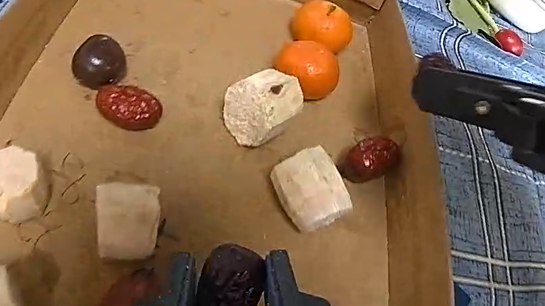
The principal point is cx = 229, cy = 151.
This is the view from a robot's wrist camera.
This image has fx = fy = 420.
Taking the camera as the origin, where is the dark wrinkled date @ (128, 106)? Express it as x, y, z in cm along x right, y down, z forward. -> (-4.4, -2.1, 17.6)
